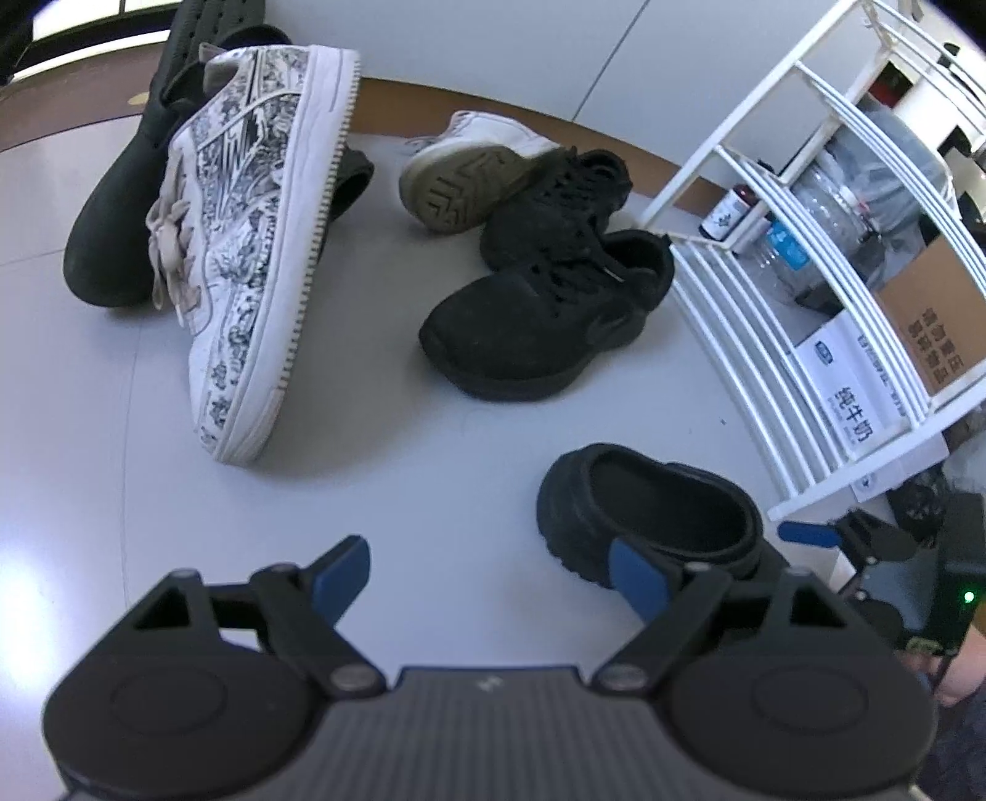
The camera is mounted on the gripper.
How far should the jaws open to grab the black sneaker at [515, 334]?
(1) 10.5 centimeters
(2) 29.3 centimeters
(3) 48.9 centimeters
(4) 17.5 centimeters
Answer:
1
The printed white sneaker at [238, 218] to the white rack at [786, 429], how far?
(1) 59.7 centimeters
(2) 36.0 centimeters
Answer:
1
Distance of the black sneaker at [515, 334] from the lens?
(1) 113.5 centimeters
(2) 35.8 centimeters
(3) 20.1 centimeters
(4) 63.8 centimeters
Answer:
2
